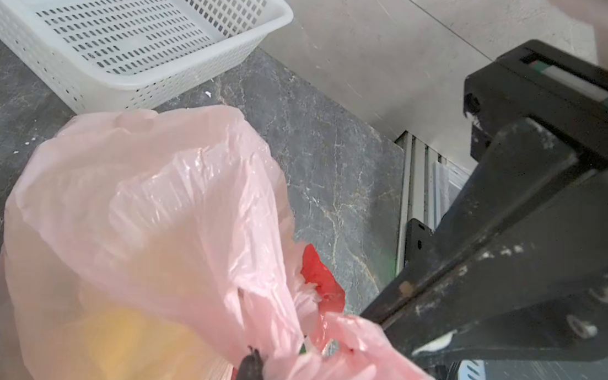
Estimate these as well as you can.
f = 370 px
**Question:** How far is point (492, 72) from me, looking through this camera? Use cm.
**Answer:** 12.7

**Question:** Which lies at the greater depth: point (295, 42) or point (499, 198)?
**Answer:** point (295, 42)

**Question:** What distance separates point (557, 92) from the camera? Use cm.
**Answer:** 11.5

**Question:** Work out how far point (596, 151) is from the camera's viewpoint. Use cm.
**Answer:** 10.0

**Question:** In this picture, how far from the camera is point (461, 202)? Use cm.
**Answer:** 11.0

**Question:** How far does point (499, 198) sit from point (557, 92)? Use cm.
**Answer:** 3.7

